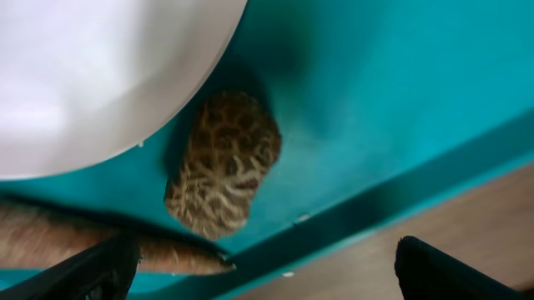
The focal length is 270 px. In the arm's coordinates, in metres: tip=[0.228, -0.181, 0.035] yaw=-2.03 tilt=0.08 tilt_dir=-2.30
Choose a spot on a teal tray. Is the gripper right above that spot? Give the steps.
Teal tray: pixel (392, 79)
Spot straight below the gripper: (259, 178)
Offset right in the picture ≈ 0.057 m
Offset up in the picture ≈ 0.048 m
Picture right, in the arm's axes = (cos(yaw), sin(yaw)) = (cos(-2.03), sin(-2.03)) = (-0.443, -0.896)
Picture up, in the arm's axes = (-sin(yaw), cos(yaw)) = (0.896, -0.443)
Move = offset right × picture right + offset up × picture up = 0.057 × (-0.443, -0.896) + 0.048 × (0.896, -0.443) = (0.018, -0.072) m
New position = tip + move = (0.228, -0.181) + (0.018, -0.072) = (0.246, -0.253) m
Distance to move = √(0.018² + (-0.072)²) = 0.074 m
Lined up (within 0.02 m)? 0.074 ≥ 0.02, so no
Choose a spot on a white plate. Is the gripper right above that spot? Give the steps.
White plate: pixel (108, 62)
Spot straight below the gripper: (259, 178)
Offset right in the picture ≈ -0.054 m
Offset up in the picture ≈ 0.057 m
Picture right, in the arm's axes = (cos(yaw), sin(yaw)) = (cos(-2.03), sin(-2.03)) = (-0.443, -0.896)
Picture up, in the arm's axes = (-sin(yaw), cos(yaw)) = (0.896, -0.443)
Move = offset right × picture right + offset up × picture up = -0.054 × (-0.443, -0.896) + 0.057 × (0.896, -0.443) = (0.075, 0.023) m
New position = tip + move = (0.228, -0.181) + (0.075, 0.023) = (0.303, -0.158) m
Distance to move = √(0.075² + 0.023²) = 0.078 m
Lined up (within 0.02 m)? 0.078 ≥ 0.02, so no
